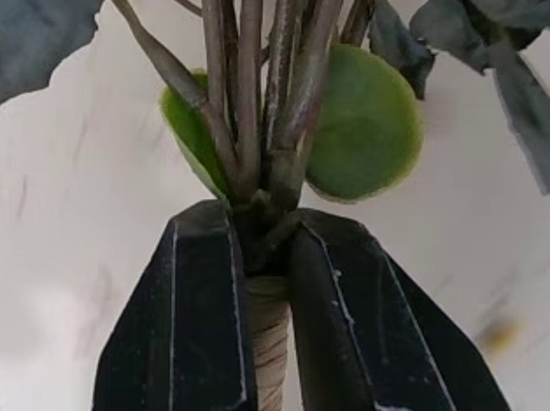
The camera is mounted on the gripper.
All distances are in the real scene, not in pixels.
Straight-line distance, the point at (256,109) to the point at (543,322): 107 mm.
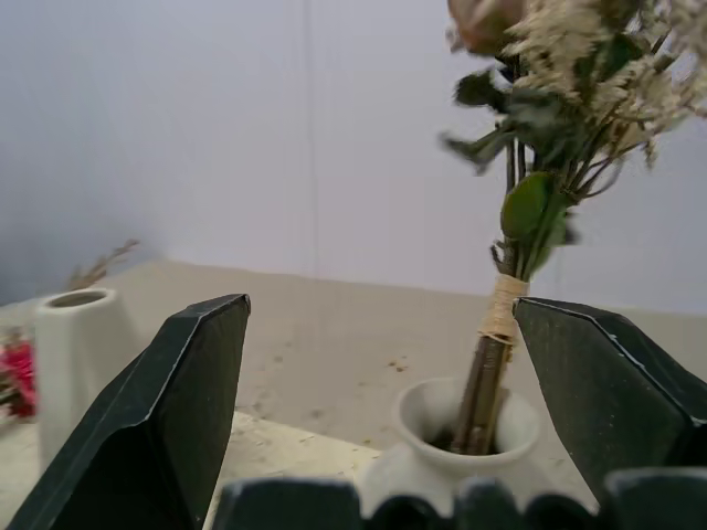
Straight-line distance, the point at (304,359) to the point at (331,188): 330 mm.
